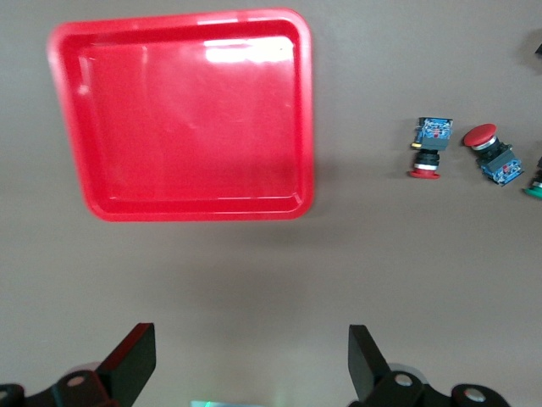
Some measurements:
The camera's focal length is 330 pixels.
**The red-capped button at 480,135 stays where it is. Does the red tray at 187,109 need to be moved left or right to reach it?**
Right.

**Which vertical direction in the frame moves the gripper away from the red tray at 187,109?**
Down.

